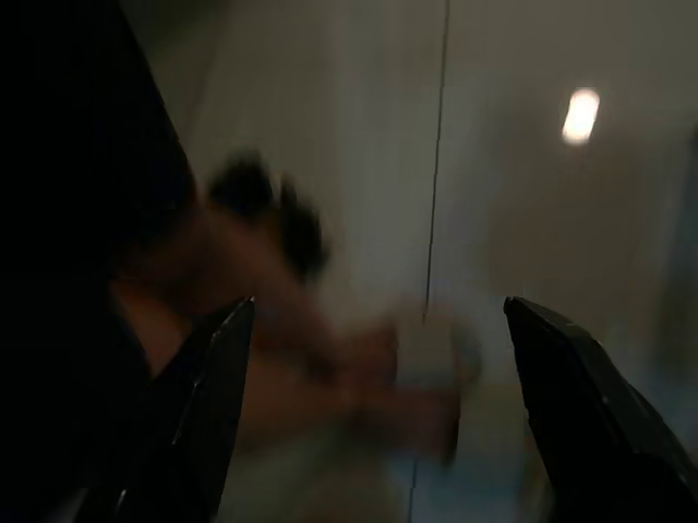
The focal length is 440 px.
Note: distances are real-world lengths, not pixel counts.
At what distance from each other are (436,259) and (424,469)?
12.85 inches

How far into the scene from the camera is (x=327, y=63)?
2.865 ft

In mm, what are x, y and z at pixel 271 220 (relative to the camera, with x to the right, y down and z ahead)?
(-138, -74, 772)

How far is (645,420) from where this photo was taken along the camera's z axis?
0.224 feet

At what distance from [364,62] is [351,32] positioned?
82 mm

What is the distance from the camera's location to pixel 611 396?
7.2 cm

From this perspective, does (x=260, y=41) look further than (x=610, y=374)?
Yes

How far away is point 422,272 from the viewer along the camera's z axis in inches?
28.46

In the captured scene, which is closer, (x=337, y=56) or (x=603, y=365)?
(x=603, y=365)

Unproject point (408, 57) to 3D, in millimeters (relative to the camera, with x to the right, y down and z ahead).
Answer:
(117, -408, 862)

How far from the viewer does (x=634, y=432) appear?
66mm

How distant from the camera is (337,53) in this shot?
0.88 metres

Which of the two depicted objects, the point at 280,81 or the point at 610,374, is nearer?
the point at 610,374

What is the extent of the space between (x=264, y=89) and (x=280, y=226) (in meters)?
0.30

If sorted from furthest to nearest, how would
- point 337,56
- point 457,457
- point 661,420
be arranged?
point 337,56 > point 457,457 > point 661,420

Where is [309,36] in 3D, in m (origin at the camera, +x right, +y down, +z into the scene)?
(-0.083, -0.469, 0.899)

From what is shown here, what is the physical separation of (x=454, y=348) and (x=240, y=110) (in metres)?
0.60

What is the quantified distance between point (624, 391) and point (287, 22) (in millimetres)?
1015

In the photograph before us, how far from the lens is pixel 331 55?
878 millimetres

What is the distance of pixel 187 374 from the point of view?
0.255 feet

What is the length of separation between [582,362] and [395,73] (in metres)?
0.87

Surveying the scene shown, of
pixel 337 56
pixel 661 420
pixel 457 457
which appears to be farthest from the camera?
pixel 337 56

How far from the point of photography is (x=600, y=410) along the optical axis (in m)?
0.07
